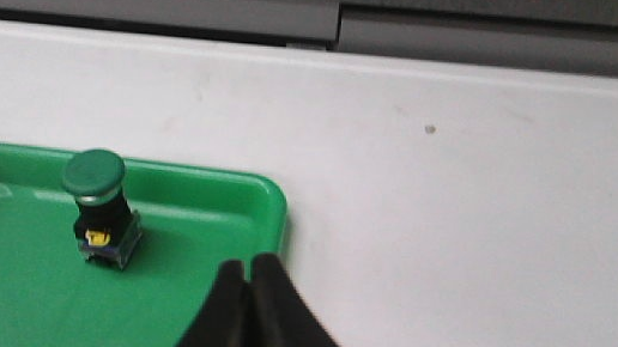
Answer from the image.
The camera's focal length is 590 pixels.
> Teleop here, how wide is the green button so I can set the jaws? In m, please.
0.037 m
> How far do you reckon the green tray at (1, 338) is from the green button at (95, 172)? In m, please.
0.116 m
